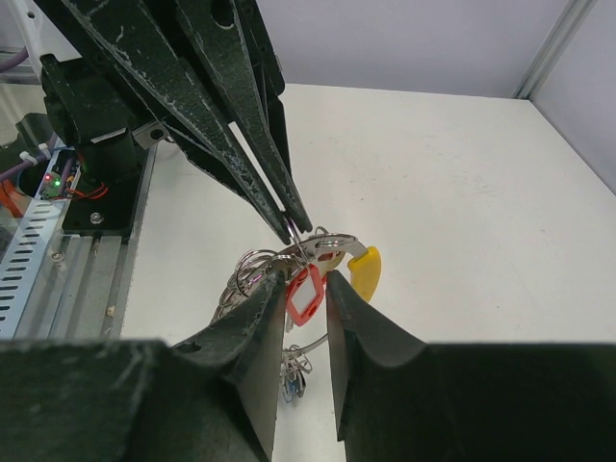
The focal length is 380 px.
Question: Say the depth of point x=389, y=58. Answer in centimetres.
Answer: Roughly 72.2 centimetres from the viewpoint.

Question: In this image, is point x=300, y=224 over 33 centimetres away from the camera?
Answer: no

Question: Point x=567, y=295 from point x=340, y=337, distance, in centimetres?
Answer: Looks like 46.8 centimetres.

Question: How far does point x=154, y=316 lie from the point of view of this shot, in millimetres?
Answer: Looks like 360 millimetres.

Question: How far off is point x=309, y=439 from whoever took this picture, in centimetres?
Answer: Around 31.0 centimetres.

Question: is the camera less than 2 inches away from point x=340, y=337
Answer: no

